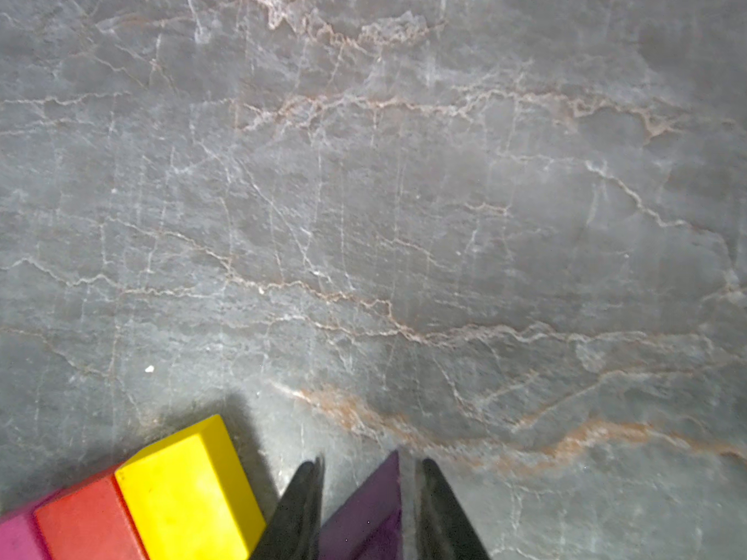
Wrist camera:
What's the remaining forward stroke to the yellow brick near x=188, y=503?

Approx. 7 millimeters.

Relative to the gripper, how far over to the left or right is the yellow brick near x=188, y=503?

55 millimeters left.

